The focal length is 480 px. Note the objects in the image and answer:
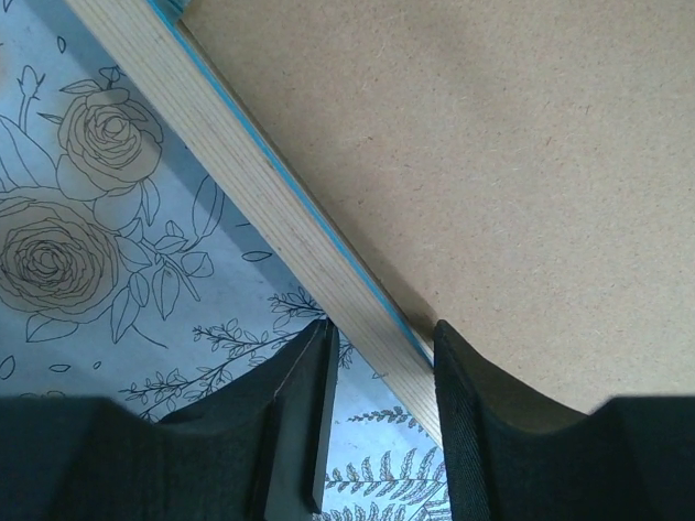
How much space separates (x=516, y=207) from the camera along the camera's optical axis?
138 millimetres

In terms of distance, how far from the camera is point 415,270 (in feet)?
0.469

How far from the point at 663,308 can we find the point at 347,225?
0.111 meters

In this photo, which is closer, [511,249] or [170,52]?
[170,52]

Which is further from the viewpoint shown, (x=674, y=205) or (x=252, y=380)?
(x=674, y=205)

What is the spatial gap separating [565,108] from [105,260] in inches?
5.57

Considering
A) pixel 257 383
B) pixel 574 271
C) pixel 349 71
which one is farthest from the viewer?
pixel 574 271

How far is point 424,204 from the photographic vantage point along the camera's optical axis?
136mm

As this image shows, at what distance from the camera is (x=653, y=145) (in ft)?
0.438

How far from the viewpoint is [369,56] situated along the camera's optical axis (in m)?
0.123

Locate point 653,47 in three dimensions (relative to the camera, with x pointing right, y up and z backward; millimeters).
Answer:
(86, 60, -125)

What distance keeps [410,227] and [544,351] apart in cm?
6.5

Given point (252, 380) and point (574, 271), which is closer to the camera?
point (252, 380)

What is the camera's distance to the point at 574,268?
145mm

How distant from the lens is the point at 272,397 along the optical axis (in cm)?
8.4

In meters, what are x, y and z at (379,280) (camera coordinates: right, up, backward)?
(0.010, -0.006, -0.143)

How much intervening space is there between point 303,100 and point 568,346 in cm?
11.5

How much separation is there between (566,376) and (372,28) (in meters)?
0.127

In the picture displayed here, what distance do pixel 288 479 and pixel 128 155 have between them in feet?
0.333

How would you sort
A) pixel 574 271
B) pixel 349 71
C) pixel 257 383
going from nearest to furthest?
pixel 257 383 < pixel 349 71 < pixel 574 271

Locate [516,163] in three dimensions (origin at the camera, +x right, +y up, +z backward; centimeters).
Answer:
(4.9, 2.8, -13.3)

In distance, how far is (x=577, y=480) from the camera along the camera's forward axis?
0.135 ft

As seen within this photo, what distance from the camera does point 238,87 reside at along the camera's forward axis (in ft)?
0.409
